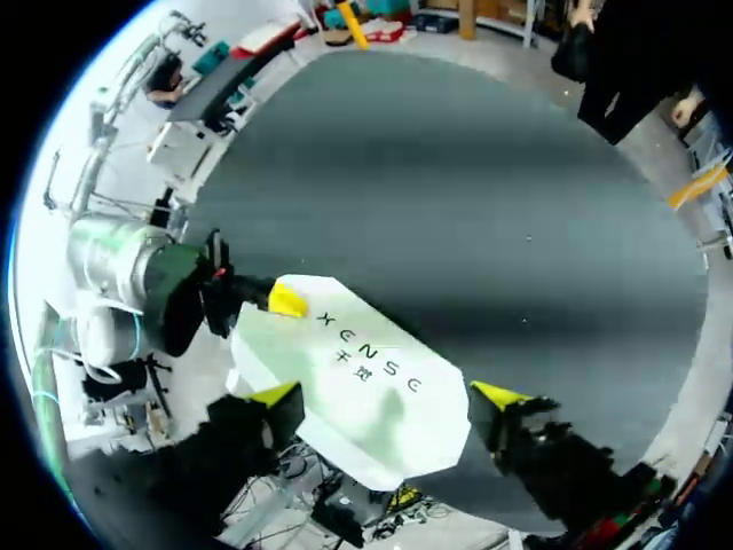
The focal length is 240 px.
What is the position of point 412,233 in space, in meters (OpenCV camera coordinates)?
(0.041, -0.080, 0.315)

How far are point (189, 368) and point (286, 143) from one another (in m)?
2.059

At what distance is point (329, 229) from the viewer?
0.349 meters

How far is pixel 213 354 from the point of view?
1389mm

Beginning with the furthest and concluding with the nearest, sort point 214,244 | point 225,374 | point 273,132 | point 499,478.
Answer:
point 225,374
point 273,132
point 499,478
point 214,244

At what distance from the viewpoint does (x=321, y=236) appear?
1.154 feet

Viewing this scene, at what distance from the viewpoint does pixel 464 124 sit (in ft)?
0.994

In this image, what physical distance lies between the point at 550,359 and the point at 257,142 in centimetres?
70.1

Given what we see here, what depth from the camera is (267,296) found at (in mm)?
223

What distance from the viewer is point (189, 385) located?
1.476 m

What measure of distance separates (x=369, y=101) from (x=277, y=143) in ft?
0.690

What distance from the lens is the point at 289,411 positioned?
0.087 m

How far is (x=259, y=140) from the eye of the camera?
42.5 cm

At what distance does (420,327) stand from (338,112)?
42.6 centimetres

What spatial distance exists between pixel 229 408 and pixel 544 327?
328 mm

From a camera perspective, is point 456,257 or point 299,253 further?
point 299,253

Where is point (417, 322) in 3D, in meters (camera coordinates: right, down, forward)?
(0.045, 0.038, 0.305)

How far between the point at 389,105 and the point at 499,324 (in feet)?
1.345

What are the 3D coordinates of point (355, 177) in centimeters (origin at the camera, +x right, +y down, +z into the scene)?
(-4.2, -18.2, 34.5)

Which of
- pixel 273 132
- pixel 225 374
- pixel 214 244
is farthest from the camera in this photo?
pixel 225 374

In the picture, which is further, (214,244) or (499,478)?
(499,478)

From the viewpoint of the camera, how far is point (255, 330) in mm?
203
